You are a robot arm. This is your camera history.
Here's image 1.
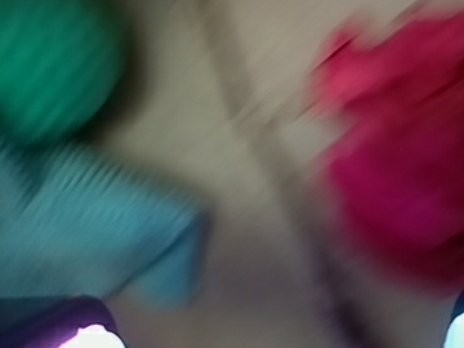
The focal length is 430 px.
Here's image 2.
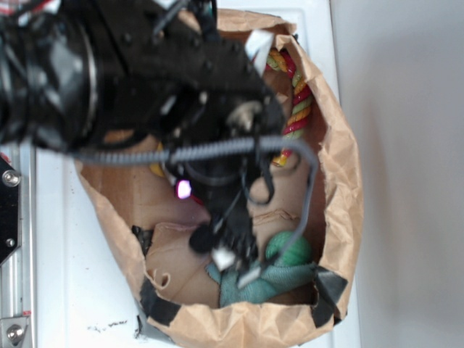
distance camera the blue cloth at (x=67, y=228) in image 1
4.2in
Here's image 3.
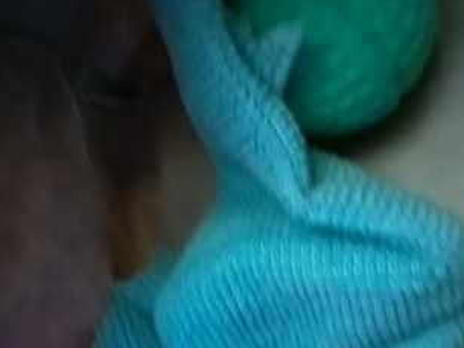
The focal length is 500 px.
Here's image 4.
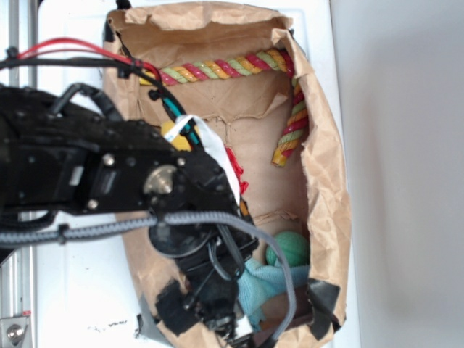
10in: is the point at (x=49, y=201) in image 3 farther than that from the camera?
No
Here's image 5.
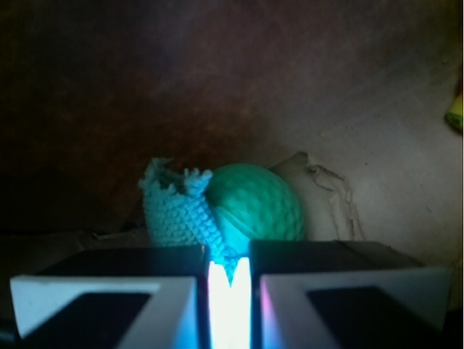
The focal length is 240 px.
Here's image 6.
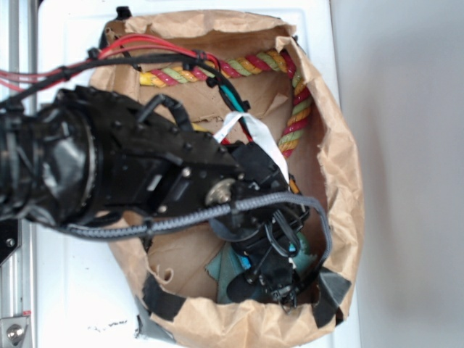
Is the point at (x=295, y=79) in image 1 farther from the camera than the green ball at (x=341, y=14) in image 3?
Yes
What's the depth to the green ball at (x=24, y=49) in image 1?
3.8in
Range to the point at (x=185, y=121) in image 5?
3.5in
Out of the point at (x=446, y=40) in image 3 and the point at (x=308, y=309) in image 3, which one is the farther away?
The point at (x=446, y=40) in image 3
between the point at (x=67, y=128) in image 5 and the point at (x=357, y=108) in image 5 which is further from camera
The point at (x=357, y=108) in image 5
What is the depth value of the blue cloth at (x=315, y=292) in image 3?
3.7in
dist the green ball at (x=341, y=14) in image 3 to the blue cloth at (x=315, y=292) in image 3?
2.0in
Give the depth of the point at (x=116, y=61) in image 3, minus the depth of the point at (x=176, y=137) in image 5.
1.5in
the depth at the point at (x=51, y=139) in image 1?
4.3in
